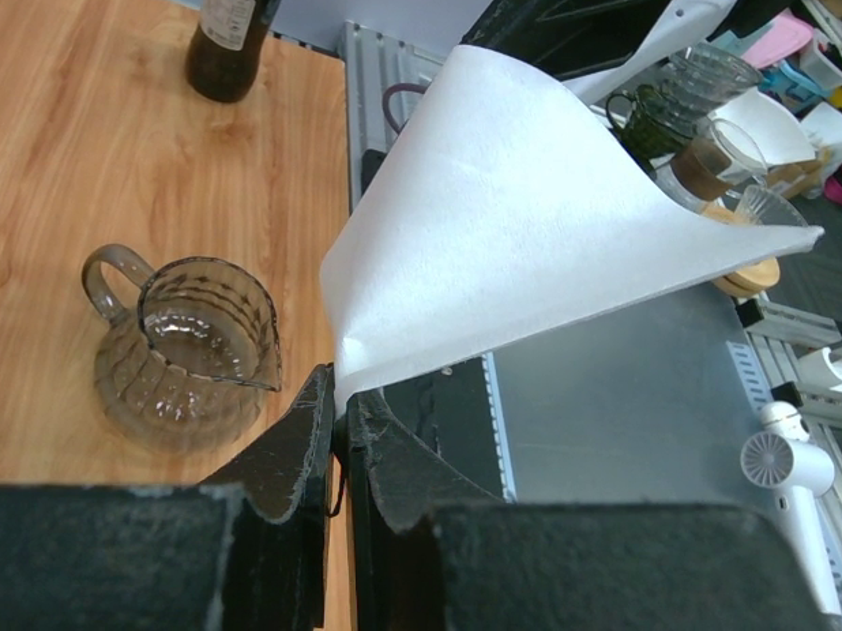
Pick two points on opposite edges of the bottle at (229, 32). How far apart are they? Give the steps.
True size ≈ 5.3 cm
Endpoints: (199, 25), (262, 41)
Size in pixels = √((262 - 199)² + (41 - 25)²) = 65 px
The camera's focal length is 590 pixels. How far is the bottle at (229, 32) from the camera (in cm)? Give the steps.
Depth = focal length × true size / size in pixels = 590 × 5.3 / 65 = 48.1 cm
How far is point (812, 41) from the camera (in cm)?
320.6
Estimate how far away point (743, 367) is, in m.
0.660
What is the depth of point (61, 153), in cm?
44.7
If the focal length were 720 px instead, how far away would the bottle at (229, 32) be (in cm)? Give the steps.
Depth = focal length × true size / size in pixels = 720 × 5.3 / 65 = 58.7 cm
